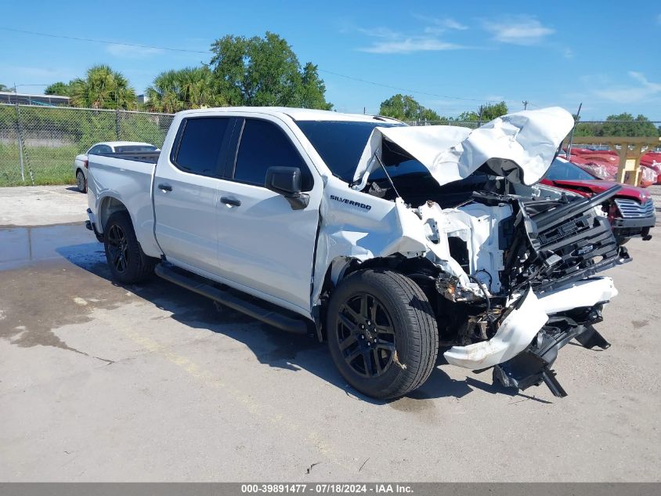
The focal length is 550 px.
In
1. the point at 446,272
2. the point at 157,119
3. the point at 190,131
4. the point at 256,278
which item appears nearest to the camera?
the point at 446,272

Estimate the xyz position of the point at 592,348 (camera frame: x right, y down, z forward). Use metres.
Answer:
(2.26, 0.87, 4.77)

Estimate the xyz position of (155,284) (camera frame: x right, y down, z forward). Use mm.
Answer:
(-2132, 439, 6720)

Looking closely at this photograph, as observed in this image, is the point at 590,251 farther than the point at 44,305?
No

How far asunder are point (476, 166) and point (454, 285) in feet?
2.74

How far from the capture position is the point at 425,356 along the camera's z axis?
358 centimetres

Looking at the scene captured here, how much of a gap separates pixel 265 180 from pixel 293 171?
27 cm

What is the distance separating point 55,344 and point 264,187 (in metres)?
2.33

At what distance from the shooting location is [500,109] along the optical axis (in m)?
34.7

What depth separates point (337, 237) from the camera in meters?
3.93

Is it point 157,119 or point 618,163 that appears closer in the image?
point 618,163

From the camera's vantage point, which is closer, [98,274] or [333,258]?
[333,258]

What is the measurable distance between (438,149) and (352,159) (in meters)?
0.76

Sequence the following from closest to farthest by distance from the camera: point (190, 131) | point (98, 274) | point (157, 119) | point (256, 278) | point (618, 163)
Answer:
point (256, 278) < point (190, 131) < point (98, 274) < point (618, 163) < point (157, 119)

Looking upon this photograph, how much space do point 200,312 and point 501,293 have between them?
10.8 ft

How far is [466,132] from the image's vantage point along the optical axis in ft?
13.3

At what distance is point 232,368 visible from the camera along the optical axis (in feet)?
14.5

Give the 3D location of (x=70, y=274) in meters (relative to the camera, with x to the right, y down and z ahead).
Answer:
(-3.37, 0.35, 7.17)

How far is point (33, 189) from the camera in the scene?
1658cm

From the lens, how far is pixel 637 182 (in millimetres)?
16197

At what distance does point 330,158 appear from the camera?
14.1ft

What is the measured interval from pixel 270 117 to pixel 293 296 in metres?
1.51

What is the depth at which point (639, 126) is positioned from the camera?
76.2 ft
